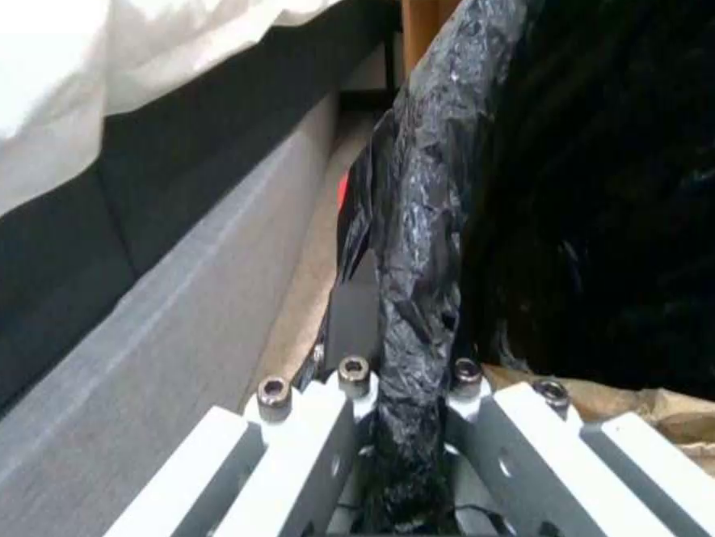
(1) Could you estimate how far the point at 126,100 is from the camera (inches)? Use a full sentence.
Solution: Seen from the camera, the point at 126,100 lies at a depth of 11.8 inches.
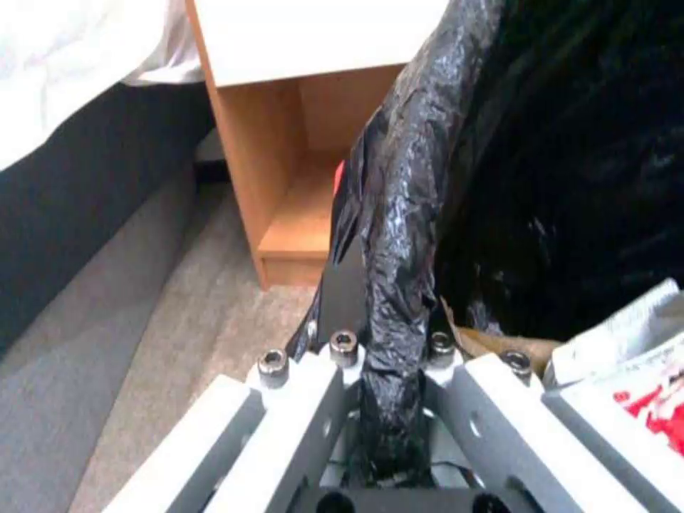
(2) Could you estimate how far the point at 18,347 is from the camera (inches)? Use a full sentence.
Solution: Seen from the camera, the point at 18,347 lies at a depth of 13.5 inches.
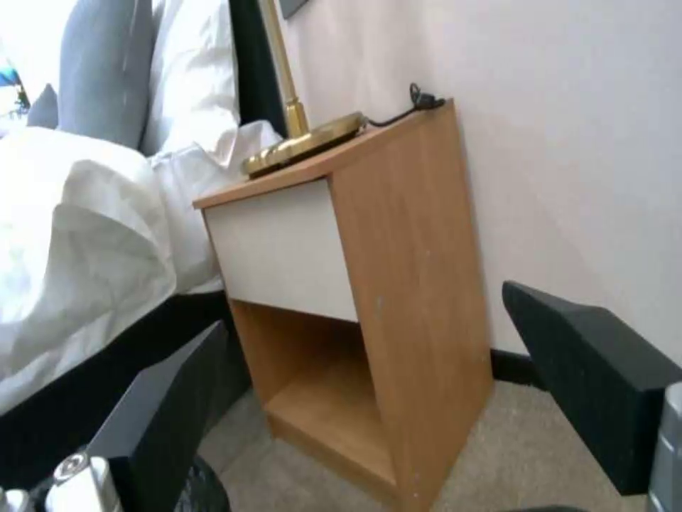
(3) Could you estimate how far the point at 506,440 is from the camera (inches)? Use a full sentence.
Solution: Seen from the camera, the point at 506,440 lies at a depth of 22.8 inches.
